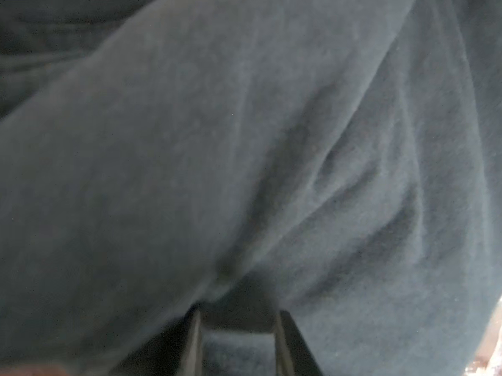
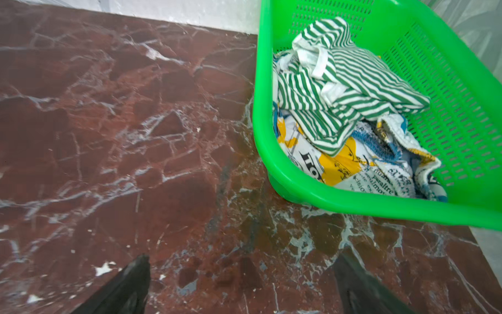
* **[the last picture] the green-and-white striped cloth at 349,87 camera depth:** 243mm
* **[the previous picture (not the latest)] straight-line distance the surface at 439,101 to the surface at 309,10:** 77mm
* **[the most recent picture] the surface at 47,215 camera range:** 168mm
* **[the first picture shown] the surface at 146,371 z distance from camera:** 96mm
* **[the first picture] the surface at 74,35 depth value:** 81mm
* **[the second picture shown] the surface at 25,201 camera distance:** 170mm
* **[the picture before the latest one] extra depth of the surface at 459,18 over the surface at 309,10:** 40mm
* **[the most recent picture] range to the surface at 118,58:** 283mm
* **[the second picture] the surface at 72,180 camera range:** 187mm
